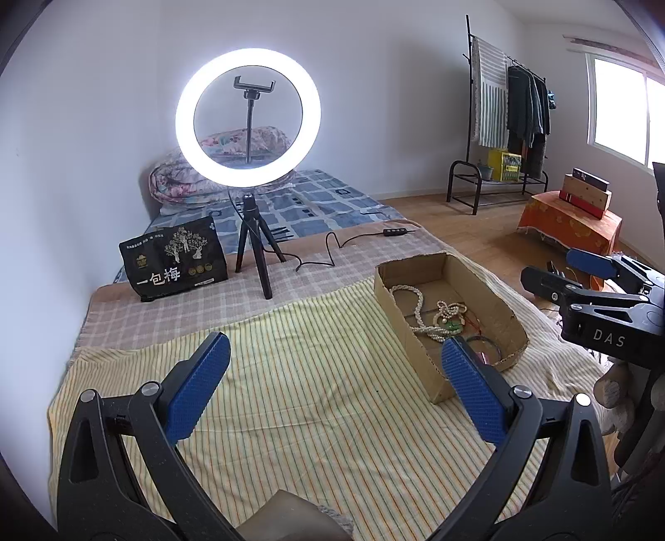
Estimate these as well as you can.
Input: what depth is the box seen at <399, 316> at
Use cm.
Output: 35.2
Input: Compare the spot at pixel <161, 213> with the spot at pixel <533, 246>: which one is closer to the camera?
Output: spot at pixel <161, 213>
Input: Depth reading at the spot at pixel <492, 231>? Use cm.
Output: 147.8
Input: is the spot at pixel <209, 329> behind the spot at pixel <242, 300> depth-wise
Output: nope
Input: Depth check: is the spot at pixel <314, 307> in front of the spot at pixel <442, 103> from the camera's point of view?
Output: yep
Input: how far the box seen at <399, 316> from the spot at pixel <209, 329>
Use cm.
Output: 31.3
